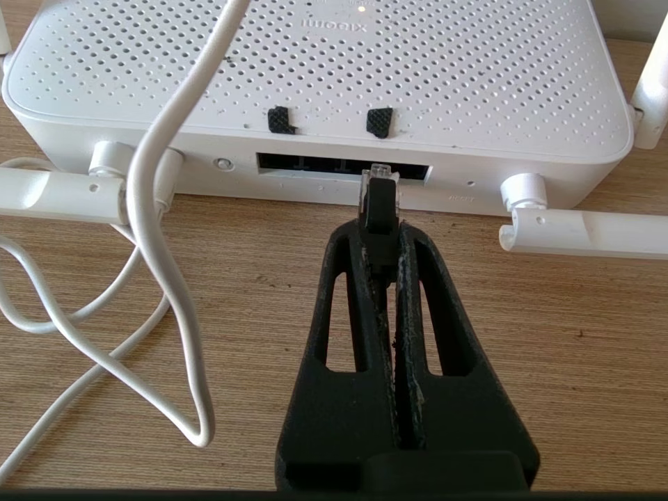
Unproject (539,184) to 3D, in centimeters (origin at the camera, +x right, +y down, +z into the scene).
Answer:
(6.6, -2.1, 14.5)

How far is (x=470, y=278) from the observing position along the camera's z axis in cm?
15.5

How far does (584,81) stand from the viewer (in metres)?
0.153

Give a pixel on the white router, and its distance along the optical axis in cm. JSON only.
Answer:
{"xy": [319, 69], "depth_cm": 14.8}

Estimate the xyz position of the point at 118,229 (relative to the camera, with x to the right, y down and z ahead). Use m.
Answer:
(-0.069, -0.007, 0.144)

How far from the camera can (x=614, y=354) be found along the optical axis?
0.143 metres

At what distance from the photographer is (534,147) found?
0.458ft

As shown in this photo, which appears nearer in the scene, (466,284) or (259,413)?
(259,413)

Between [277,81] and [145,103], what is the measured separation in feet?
0.136

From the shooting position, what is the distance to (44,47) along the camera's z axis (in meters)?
0.149

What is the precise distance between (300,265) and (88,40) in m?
0.103

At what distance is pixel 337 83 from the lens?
0.146m

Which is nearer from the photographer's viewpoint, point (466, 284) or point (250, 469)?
point (250, 469)

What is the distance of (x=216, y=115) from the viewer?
0.138 meters

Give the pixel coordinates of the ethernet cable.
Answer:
[379,204]

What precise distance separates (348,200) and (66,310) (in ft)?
0.327

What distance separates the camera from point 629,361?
142 millimetres
